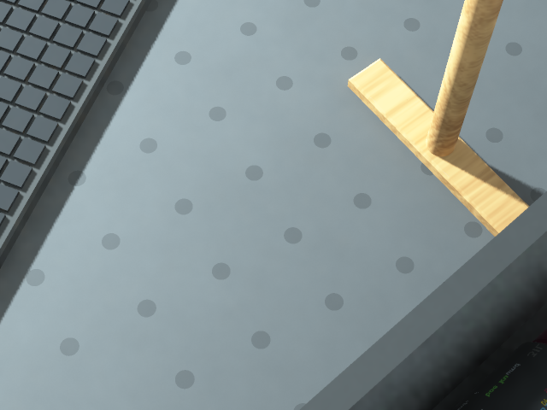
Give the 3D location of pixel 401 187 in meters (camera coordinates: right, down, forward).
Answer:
(0.088, -0.012, 0.741)

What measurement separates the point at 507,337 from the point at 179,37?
32.1 centimetres

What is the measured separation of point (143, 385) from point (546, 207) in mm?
299

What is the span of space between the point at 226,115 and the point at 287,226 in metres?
0.10

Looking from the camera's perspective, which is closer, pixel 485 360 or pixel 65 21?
pixel 485 360

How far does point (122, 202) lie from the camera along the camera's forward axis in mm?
733

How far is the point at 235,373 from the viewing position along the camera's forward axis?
67.9cm

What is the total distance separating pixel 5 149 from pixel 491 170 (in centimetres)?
32.9

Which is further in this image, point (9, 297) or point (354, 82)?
point (354, 82)

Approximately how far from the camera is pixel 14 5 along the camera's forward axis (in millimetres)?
789

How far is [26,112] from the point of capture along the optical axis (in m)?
0.74

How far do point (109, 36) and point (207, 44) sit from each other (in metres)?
0.07

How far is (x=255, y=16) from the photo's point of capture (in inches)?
31.69

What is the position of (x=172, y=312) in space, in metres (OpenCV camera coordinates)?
(-0.065, 0.069, 0.698)

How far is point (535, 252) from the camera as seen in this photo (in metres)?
0.51

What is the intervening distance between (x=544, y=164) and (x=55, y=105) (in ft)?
1.12

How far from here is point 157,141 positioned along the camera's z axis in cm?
75.5

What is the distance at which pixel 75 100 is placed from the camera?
75.3cm

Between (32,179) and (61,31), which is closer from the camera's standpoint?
(32,179)

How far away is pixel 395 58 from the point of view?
79.0 cm

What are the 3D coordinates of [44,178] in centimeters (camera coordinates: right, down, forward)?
(-15.4, -1.8, 72.7)
